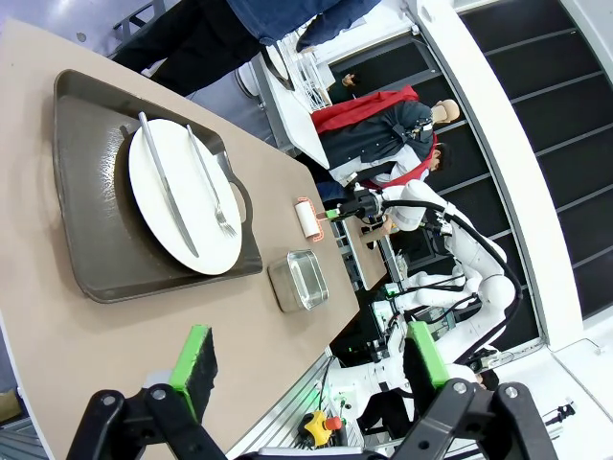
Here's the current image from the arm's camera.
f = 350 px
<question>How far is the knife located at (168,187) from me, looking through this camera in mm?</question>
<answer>459 millimetres</answer>
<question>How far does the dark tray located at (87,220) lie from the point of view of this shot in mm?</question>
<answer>329 millimetres</answer>
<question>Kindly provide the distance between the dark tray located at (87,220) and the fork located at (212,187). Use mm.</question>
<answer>263 millimetres</answer>
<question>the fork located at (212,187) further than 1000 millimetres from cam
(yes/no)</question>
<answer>No</answer>
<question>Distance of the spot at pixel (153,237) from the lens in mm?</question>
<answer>426 millimetres</answer>
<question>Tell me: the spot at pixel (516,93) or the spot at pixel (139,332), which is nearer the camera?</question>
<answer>The spot at pixel (139,332)</answer>
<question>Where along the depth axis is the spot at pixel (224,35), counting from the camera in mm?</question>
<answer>973 millimetres</answer>
